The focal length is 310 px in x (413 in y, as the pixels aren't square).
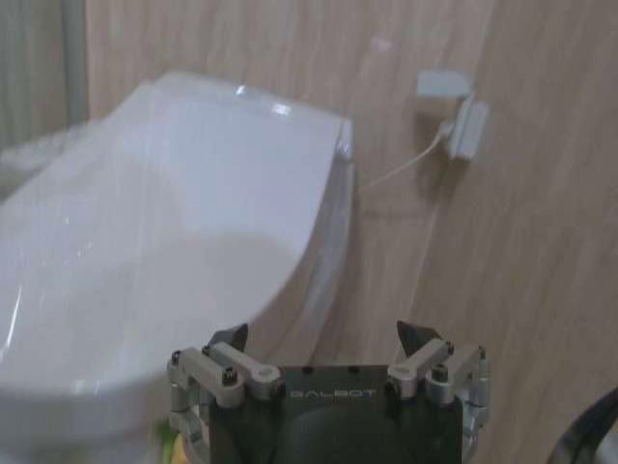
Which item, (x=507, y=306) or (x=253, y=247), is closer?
(x=253, y=247)

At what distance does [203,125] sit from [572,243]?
1.693 feet

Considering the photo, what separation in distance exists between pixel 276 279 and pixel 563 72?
0.43 metres

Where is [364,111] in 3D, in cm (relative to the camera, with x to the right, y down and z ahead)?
(13.6, -25.3, 82.1)

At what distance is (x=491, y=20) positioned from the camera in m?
0.71

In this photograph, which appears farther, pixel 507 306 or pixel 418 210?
pixel 418 210

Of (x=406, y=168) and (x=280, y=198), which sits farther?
(x=406, y=168)

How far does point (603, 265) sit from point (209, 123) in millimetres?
528

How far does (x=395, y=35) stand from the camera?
774 mm

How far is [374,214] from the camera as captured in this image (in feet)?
2.72

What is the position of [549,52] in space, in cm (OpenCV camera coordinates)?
(34.8, -20.6, 45.1)

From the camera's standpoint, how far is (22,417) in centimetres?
22.6

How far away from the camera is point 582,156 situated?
34.6cm

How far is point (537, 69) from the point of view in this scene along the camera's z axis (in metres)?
0.47

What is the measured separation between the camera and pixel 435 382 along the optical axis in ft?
0.40

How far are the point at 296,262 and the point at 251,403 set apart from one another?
0.831 feet

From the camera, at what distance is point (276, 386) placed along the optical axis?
121 millimetres
